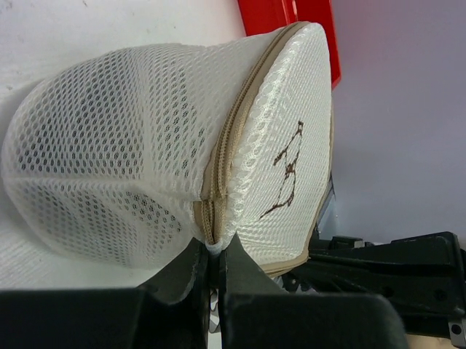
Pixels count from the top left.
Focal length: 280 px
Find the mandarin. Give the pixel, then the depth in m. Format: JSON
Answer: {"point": null, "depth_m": null}
